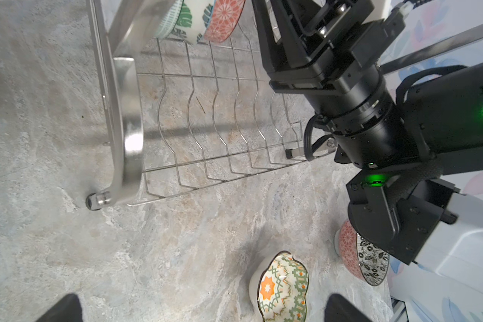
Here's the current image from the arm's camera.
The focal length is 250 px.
The rack near column 203, row 147 sits 24.6 centimeters from the gripper's fingertips.
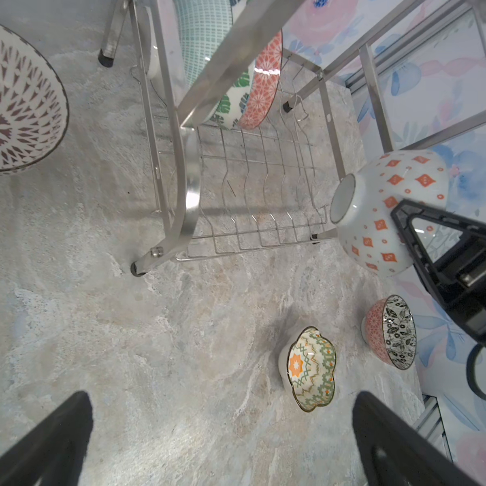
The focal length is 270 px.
The dish rack near column 238, row 183 sits 33.4 centimeters from the gripper's fingertips.
